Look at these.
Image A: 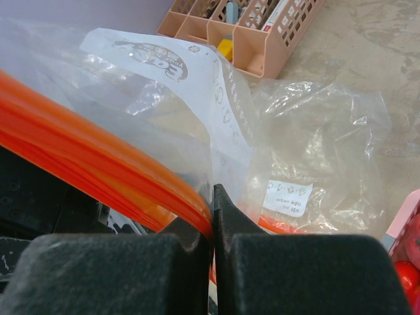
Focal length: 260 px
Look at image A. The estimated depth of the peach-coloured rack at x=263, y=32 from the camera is 45 cm.
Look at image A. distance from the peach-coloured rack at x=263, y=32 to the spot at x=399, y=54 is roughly 22 cm
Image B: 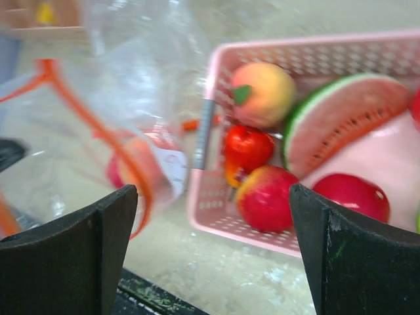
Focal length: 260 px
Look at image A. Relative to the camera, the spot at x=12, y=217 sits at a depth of 15 cm.
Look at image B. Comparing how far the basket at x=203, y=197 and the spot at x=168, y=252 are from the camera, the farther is the spot at x=168, y=252.
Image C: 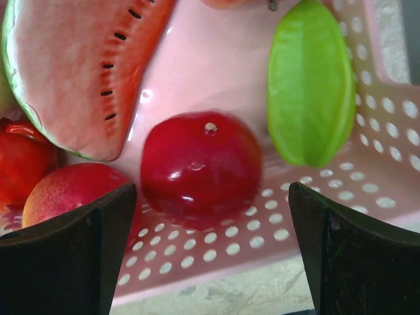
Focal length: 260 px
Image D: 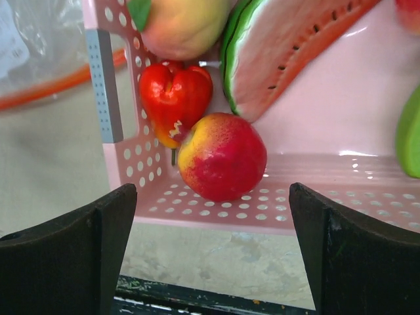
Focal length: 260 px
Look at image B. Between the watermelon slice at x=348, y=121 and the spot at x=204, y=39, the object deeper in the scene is the spot at x=204, y=39.
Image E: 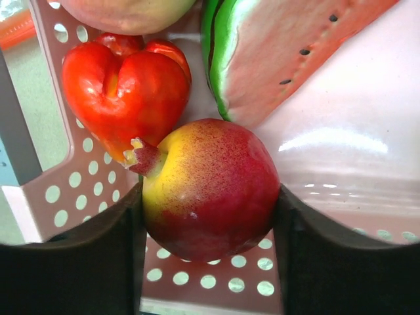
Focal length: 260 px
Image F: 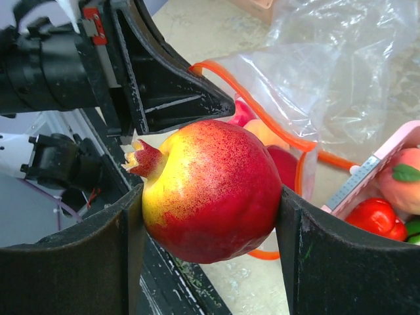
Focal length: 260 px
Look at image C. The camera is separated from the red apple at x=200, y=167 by 13 cm.
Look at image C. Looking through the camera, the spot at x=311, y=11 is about 14 cm away.
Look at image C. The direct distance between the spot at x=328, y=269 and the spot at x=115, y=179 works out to 14 cm.
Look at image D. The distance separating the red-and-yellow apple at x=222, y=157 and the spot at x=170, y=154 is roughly 9 cm.
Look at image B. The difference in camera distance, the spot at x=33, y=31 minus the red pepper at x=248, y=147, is 25 cm.
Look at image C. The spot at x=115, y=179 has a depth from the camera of 18 cm.
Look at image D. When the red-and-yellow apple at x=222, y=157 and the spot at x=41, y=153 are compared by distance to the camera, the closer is the red-and-yellow apple at x=222, y=157.
